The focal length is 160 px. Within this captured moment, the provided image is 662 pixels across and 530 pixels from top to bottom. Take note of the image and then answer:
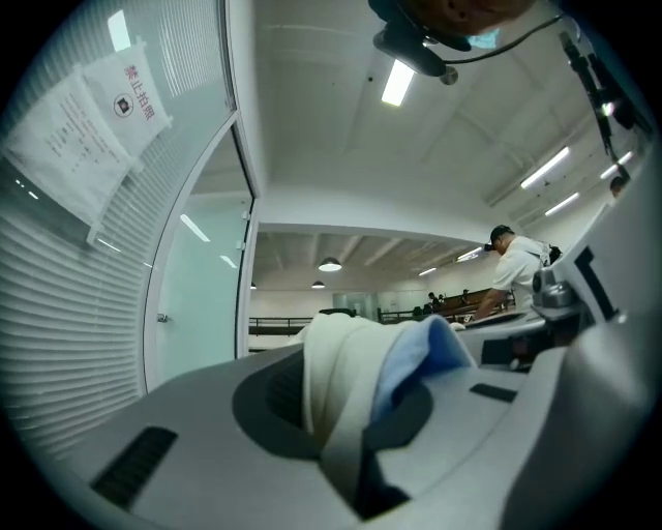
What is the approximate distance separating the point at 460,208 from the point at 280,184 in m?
3.054

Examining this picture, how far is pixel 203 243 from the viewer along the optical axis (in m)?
0.701

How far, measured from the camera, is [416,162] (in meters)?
2.172

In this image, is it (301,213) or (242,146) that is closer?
(242,146)

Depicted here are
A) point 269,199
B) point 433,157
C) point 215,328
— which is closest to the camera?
point 215,328

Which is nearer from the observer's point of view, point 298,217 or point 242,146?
point 242,146

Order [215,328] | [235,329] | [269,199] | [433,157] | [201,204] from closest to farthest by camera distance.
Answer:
[201,204] < [215,328] < [235,329] < [269,199] < [433,157]

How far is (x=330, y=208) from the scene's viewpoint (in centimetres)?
181.2

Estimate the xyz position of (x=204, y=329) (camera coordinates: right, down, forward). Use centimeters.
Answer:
(-71.8, 36.7, 69.9)

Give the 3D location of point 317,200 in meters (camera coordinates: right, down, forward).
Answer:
(-0.174, -0.784, 1.805)

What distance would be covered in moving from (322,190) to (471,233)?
268.1cm

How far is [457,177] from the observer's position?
233.1 cm

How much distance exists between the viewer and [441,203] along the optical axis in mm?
2203

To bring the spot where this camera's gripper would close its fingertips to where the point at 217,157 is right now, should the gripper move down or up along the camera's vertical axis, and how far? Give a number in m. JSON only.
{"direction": "up", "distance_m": 0.689}

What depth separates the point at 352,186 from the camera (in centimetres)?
195.0

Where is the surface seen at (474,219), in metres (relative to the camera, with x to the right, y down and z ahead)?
(2.755, -0.866, 2.322)

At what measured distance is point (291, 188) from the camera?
69.77 inches

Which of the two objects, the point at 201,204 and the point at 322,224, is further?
the point at 322,224

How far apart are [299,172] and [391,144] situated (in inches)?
57.42

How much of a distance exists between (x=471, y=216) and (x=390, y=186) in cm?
183.1

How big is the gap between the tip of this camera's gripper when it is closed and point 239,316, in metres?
1.305

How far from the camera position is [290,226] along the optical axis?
5.600 ft

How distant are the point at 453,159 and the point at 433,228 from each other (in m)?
1.432

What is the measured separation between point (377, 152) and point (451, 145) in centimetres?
128.1

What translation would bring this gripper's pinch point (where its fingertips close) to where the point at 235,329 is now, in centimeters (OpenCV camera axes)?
(-76.7, 46.1, 95.8)

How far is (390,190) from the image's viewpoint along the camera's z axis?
205.0cm

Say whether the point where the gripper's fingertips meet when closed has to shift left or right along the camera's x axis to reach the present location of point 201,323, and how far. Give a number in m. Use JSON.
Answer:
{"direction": "left", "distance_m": 0.722}
